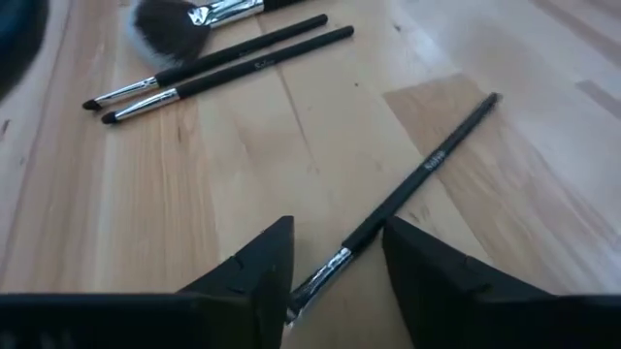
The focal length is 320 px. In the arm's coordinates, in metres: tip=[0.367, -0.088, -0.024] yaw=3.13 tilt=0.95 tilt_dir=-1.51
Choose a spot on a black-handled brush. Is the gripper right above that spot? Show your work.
Black-handled brush: pixel (201, 83)
Where the gripper would land: (341, 232)
Error right in the image ≈ -0.055 m
Error up in the image ≈ 0.061 m
Image right, in the arm's axes = (cos(yaw), sin(yaw)) = (cos(3.13), sin(3.13)) = (-1.000, 0.012)
Image up, in the arm's axes = (-sin(yaw), cos(yaw)) = (-0.012, -1.000)
Move = error right · image right + error up · image up = -0.055 · (-1.000, 0.012) + 0.061 · (-0.012, -1.000) = (0.054, -0.062) m
Goal = tip + move = (0.367, -0.088) + (0.054, -0.062) = (0.421, -0.150) m
Length of the move = √(0.054² + (-0.062)²) = 0.082 m
Lined up (within 0.02 m)? 0.082 ≥ 0.02, so no
